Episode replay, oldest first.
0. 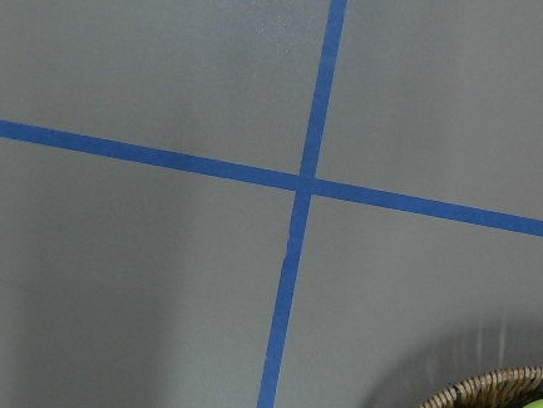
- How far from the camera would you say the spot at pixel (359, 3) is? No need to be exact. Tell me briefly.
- About 37cm.
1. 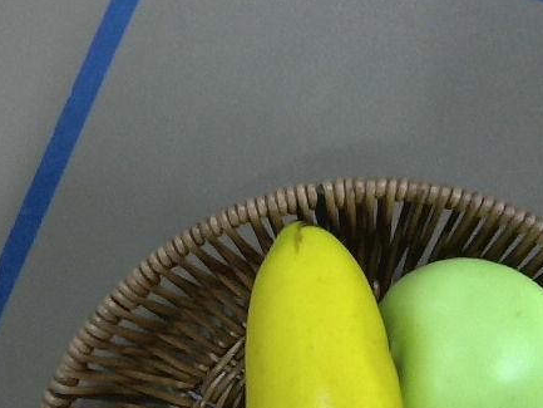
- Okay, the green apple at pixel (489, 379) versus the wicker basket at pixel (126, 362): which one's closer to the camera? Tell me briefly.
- Pretty sure it's the green apple.
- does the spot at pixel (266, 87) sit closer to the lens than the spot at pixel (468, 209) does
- no
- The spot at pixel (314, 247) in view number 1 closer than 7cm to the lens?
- no
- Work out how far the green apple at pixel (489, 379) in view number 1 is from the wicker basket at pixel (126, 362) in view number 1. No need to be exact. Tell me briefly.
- About 12cm, straight-line.
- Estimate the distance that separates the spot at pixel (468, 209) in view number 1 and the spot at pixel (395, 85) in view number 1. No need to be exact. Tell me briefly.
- Around 6cm, point to point.
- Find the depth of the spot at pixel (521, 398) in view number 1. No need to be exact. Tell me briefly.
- The depth is 14cm.
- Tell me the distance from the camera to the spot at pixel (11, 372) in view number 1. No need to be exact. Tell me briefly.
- Close to 24cm.
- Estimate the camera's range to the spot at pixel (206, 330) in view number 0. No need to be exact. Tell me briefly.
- 35cm from the camera.
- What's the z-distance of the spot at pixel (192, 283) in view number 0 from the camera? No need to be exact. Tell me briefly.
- Depth: 35cm.
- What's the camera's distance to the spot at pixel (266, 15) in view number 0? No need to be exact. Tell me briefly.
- That's 37cm.
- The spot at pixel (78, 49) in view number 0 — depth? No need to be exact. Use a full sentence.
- The spot at pixel (78, 49) in view number 0 sits about 36cm away.
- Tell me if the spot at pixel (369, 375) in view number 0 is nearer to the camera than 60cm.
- yes
